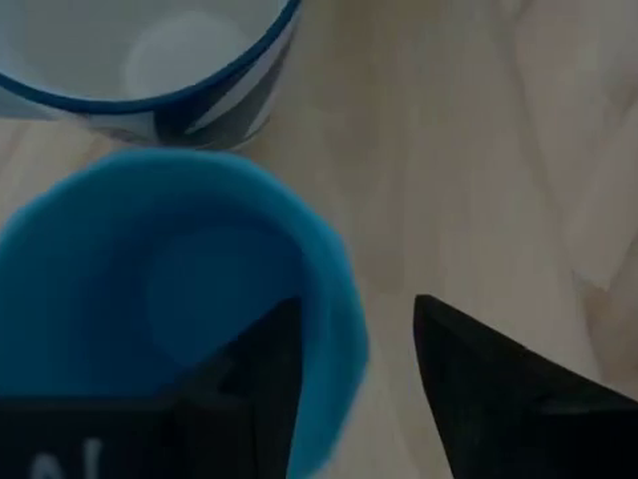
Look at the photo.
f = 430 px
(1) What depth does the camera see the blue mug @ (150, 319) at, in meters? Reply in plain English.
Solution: Measured from the camera, the blue mug @ (150, 319) is 0.160 meters away.
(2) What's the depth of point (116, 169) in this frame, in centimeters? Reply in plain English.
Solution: Looking through the camera, point (116, 169) is about 9.3 centimeters away.
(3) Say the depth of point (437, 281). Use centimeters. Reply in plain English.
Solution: Seen from the camera, point (437, 281) lies at a depth of 19.6 centimeters.
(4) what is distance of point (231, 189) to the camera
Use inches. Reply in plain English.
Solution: The depth of point (231, 189) is 4.5 inches.
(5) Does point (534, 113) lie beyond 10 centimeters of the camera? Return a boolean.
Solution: True
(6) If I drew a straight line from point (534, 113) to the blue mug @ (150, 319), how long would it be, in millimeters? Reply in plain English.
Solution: As the crow flies, point (534, 113) to the blue mug @ (150, 319) is 229 millimeters.
